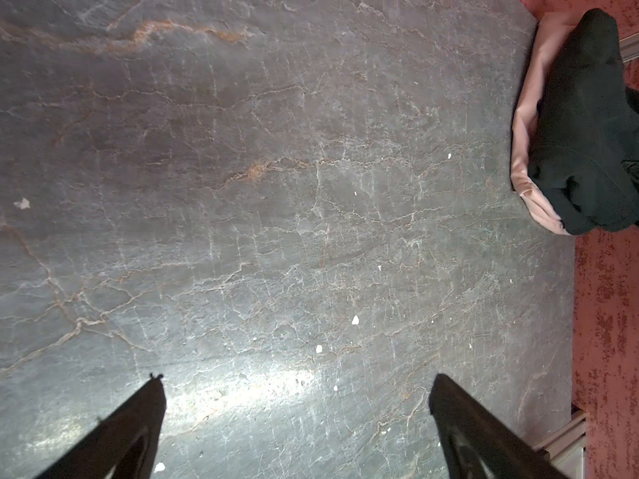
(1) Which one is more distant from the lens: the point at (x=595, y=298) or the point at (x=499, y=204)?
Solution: point at (x=595, y=298)
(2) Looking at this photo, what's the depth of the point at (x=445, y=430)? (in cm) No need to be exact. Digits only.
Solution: 9
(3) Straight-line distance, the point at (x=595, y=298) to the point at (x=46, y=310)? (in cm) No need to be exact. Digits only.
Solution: 91
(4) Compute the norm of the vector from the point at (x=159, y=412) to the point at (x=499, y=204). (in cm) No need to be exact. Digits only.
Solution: 50
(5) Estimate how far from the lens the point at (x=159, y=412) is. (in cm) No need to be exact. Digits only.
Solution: 9
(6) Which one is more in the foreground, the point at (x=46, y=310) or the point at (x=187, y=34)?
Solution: point at (x=46, y=310)
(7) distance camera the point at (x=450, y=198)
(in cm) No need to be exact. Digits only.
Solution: 37
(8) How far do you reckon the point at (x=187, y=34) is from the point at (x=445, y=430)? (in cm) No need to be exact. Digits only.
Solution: 26
